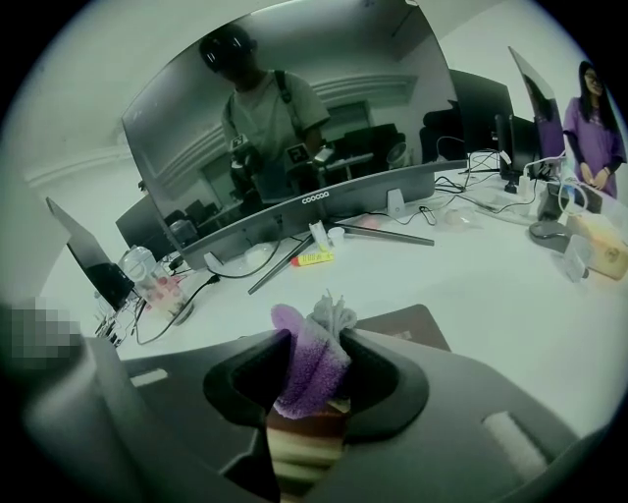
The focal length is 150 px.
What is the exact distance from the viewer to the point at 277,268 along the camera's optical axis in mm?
284

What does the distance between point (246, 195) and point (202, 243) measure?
14.8 cm

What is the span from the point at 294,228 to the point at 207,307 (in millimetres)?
280

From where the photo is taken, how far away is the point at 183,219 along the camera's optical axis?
23.2cm

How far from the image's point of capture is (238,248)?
0.417m

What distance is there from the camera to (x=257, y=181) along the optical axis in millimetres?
211

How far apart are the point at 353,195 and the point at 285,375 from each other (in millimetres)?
350

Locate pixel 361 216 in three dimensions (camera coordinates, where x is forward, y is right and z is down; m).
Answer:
(0.337, 0.113, -0.088)

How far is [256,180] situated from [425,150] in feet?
0.938

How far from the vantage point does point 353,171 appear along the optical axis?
0.210 meters

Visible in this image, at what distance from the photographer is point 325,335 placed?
90mm

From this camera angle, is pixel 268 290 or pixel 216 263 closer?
pixel 268 290

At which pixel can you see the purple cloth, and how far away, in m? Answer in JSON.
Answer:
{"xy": [301, 373], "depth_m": 0.079}

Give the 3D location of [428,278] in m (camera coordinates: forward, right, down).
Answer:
(0.161, 0.146, 0.031)

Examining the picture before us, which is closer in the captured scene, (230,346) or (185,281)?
(230,346)

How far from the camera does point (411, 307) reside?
13.9 centimetres

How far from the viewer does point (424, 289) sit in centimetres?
15.2

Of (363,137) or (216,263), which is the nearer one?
(363,137)
